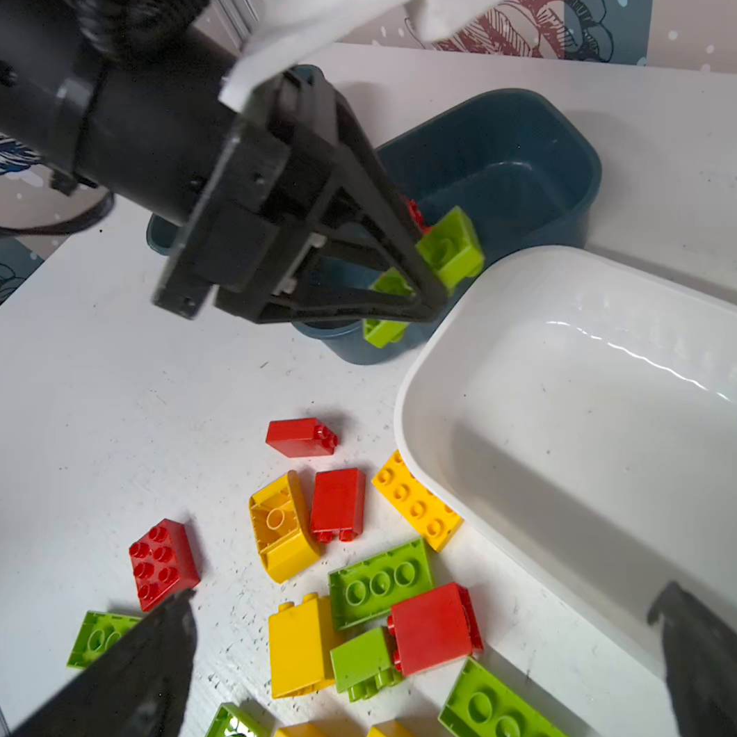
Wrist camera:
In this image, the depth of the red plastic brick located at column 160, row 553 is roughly 32.8 cm.
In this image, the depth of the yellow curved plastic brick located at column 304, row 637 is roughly 26.1 cm.
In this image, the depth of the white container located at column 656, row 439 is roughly 28.3 cm.
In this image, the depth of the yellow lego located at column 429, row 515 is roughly 29.5 cm.
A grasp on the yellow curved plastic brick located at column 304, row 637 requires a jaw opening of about 3.9 cm.
